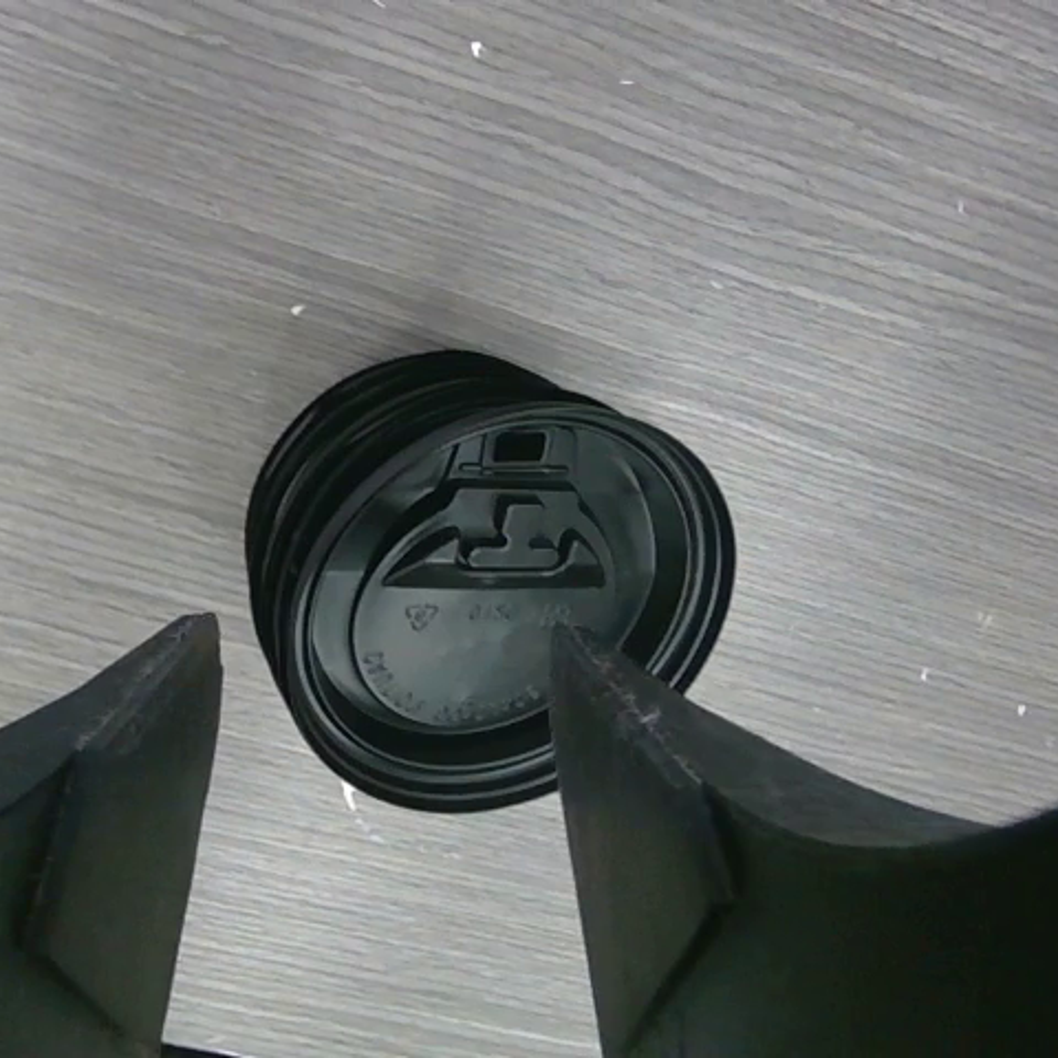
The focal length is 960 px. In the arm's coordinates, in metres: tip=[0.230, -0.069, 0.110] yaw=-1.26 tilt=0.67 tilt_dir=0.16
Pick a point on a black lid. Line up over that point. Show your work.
Black lid: at (477, 512)
Where the gripper would land: (362, 589)
Error right in the picture ≈ 0.023 m
Error up in the picture ≈ 0.015 m
Picture right, in the arm's axes = (cos(yaw), sin(yaw)) = (cos(-1.26), sin(-1.26)) = (0.306, -0.952)
Picture up, in the arm's axes = (-sin(yaw), cos(yaw)) = (0.952, 0.306)
Move = error right · picture right + error up · picture up = 0.023 · (0.306, -0.952) + 0.015 · (0.952, 0.306) = (0.021, -0.017) m
Target = tip + move = (0.230, -0.069) + (0.021, -0.017) = (0.251, -0.086) m
Length of the move = √(0.021² + (-0.017)²) = 0.027 m
Lined up before the move (within 0.02 m)? 0.027 ≥ 0.02, so no
